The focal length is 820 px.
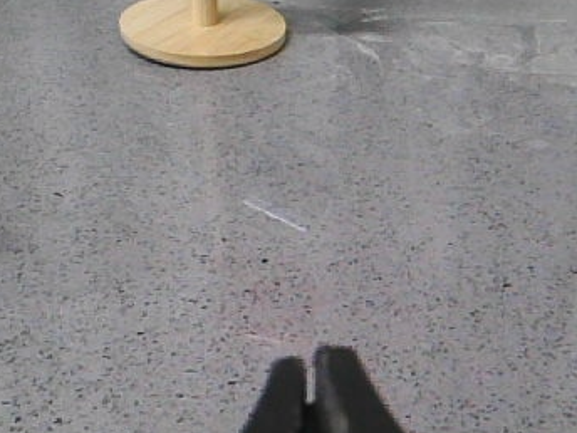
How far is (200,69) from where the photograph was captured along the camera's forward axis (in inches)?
23.00

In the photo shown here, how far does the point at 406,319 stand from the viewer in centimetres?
36.0

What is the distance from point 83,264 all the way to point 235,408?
0.118 m

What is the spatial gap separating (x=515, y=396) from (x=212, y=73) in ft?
1.115

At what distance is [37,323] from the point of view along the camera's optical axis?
1.168 ft

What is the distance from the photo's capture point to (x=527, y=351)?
0.345 meters

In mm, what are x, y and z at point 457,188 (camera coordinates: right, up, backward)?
(93, 15, -452)

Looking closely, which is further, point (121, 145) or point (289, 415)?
point (121, 145)

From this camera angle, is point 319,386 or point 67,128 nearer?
point 319,386

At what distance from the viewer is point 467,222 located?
42.5 cm

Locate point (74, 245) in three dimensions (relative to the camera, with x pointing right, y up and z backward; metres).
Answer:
(-0.103, -0.014, -0.403)

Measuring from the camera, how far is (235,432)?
1.007ft

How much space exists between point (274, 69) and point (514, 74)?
172mm

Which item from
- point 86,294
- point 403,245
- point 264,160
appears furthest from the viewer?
point 264,160

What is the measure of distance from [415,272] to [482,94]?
212 mm

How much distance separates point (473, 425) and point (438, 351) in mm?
41

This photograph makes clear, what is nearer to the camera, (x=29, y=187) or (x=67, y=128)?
(x=29, y=187)

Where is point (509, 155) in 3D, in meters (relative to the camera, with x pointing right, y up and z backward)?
(0.131, 0.036, -0.486)

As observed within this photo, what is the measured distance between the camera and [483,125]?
520 millimetres

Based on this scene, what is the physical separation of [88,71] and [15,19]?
0.122m

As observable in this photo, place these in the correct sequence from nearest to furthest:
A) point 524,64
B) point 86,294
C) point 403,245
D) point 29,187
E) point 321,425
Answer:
point 321,425 < point 86,294 < point 403,245 < point 29,187 < point 524,64

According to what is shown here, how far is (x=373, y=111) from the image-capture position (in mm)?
533

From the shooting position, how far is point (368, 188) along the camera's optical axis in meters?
0.451
